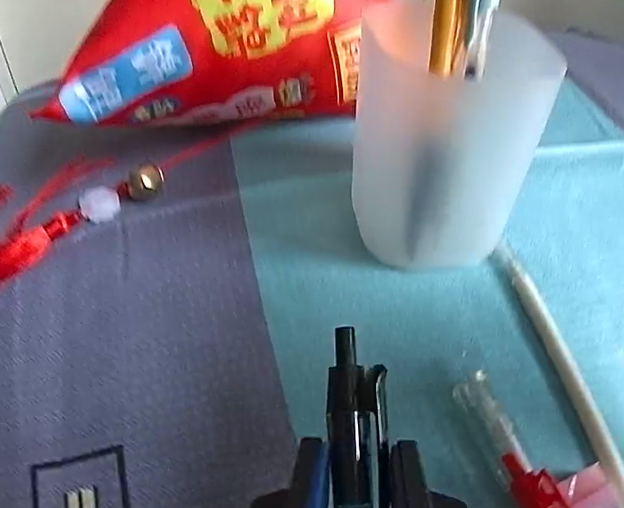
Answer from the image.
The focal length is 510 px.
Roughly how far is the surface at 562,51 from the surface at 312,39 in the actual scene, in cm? approx. 26.5 centimeters
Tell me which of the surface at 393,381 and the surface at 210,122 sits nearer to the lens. the surface at 393,381
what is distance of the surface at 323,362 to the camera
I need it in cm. approx. 18.3 centimeters
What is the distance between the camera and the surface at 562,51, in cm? approx. 36.8 centimeters
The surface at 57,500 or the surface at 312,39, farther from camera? the surface at 312,39
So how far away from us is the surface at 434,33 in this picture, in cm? approx. 18.0 centimeters
